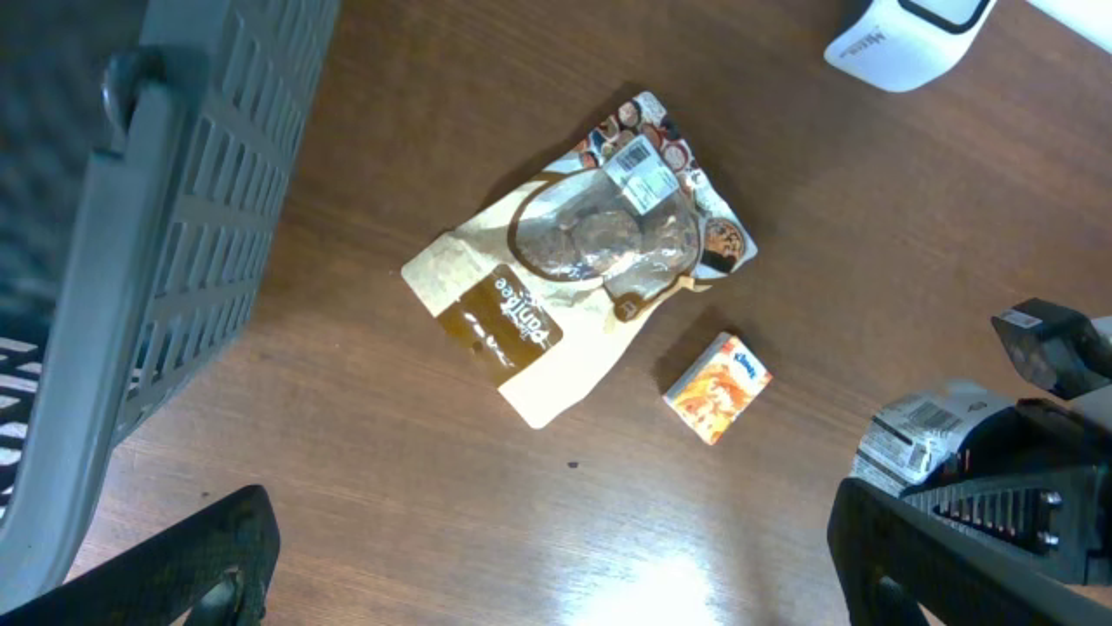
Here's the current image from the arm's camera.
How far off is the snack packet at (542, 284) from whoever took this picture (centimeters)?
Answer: 40.8 centimeters
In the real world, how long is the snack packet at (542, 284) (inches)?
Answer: 8.7 inches
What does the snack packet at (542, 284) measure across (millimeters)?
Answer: 138 millimeters
